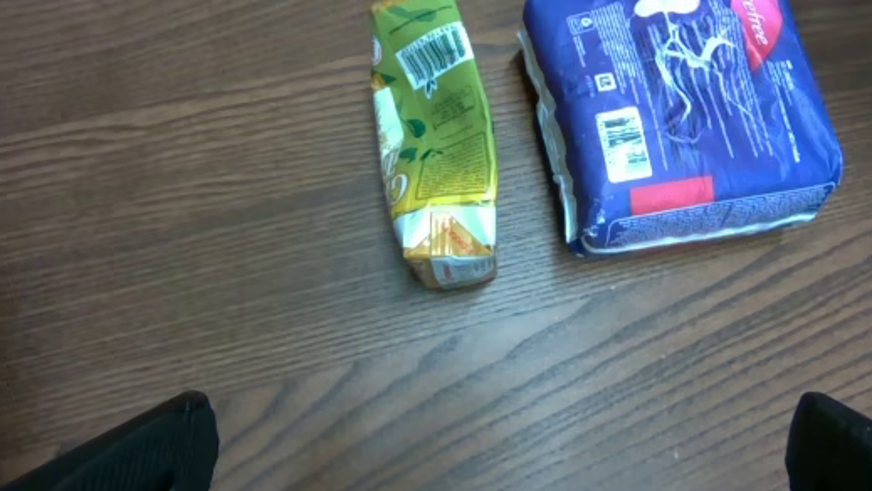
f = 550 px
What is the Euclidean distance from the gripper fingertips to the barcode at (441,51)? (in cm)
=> 18.8
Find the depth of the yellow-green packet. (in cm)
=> 25.0
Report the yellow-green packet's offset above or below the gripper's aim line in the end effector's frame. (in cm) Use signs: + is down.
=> -1.0
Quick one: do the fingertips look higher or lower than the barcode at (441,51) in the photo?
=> lower
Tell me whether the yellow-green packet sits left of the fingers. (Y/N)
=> Y
